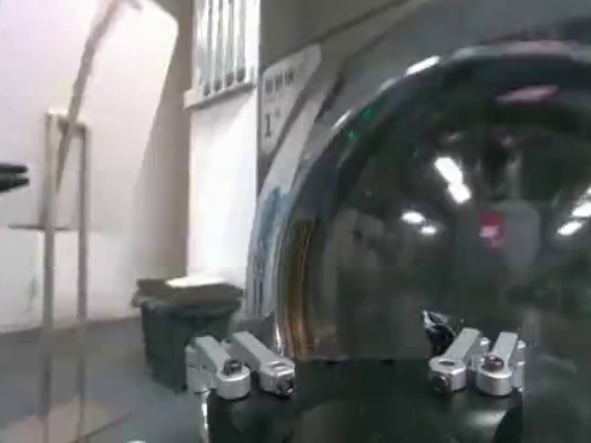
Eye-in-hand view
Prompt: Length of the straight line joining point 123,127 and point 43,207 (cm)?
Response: roughly 38.6 centimetres

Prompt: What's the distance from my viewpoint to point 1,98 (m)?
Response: That's 1.240 metres.

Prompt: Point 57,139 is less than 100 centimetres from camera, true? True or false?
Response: False.

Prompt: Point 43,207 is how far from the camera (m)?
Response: I'd say 1.426 metres.

